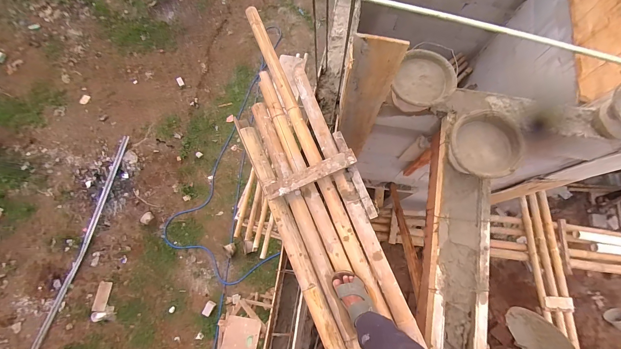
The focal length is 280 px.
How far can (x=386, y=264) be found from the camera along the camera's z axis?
102.5 centimetres

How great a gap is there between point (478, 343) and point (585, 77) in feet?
5.181

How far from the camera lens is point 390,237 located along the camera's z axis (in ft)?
8.503

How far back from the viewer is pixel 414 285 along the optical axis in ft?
4.828

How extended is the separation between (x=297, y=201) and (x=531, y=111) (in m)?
1.114

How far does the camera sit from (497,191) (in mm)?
1938

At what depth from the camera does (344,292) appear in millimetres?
965

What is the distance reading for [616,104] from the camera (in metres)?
1.057

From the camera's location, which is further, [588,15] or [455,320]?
[588,15]

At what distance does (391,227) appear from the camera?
261.4cm

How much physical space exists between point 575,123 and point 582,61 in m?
0.704

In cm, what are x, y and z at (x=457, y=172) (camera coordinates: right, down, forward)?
(59.7, -0.9, 114.1)

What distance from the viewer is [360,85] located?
114.2 cm

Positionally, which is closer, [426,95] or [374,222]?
[426,95]

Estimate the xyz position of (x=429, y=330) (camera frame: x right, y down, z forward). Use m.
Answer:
(0.450, 0.589, 1.060)

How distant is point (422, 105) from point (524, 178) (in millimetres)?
1206

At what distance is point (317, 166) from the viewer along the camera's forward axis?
106.1 centimetres

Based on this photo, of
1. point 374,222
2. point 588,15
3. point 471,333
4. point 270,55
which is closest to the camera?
point 471,333

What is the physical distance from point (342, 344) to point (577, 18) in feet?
7.470

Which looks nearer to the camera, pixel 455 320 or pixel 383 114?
pixel 455 320

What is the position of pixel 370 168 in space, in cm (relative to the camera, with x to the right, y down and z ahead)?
(42.2, -4.5, 197.0)

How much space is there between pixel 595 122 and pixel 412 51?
2.770 ft

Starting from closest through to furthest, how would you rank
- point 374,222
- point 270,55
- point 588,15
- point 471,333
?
1. point 471,333
2. point 270,55
3. point 588,15
4. point 374,222
